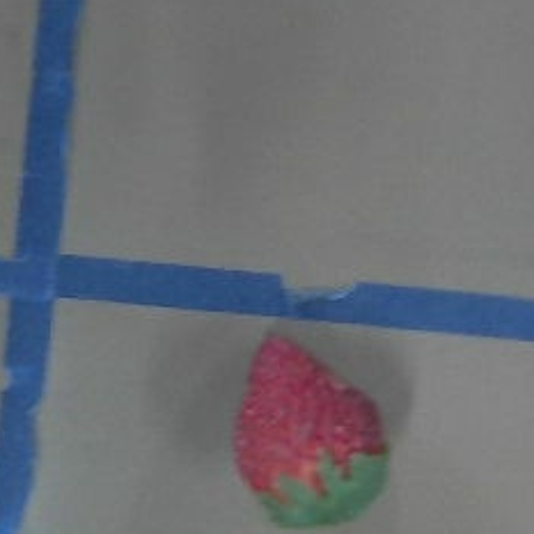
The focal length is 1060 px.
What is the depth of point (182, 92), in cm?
22.5
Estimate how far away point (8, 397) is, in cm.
23.5
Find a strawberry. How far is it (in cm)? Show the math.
Location: (310, 432)
Edge pixels: (243, 401), (374, 497)
Size in pixels = √((374 - 243)² + (497 - 401)²) = 162 px
Physical size ≈ 3.2 cm
Depth = focal length · physical size / size in pixels = 1060 · 3.2 / 162 = 20.9 cm
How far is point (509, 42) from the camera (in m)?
0.225
